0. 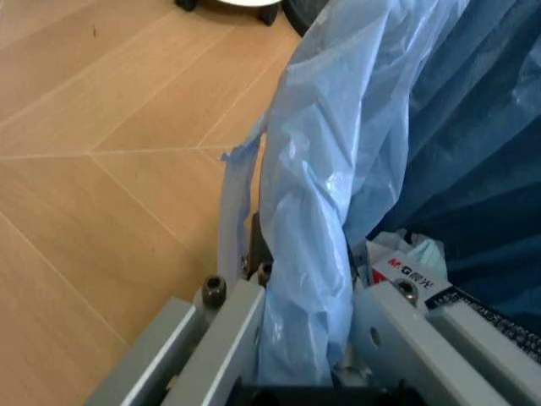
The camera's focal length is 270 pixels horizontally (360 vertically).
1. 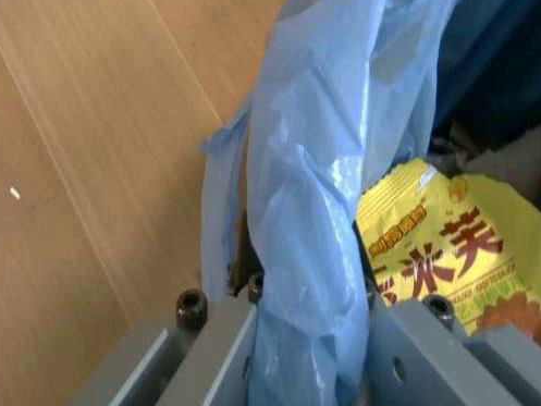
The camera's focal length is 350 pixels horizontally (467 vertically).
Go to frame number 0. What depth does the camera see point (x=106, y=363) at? It's roughly 36.5 cm from the lens.
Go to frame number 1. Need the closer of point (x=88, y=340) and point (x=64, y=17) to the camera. That's point (x=88, y=340).
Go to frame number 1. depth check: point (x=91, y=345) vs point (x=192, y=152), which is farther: Point (x=192, y=152) is farther.
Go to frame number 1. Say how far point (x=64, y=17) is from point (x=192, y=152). My estimate is 16.3 cm.
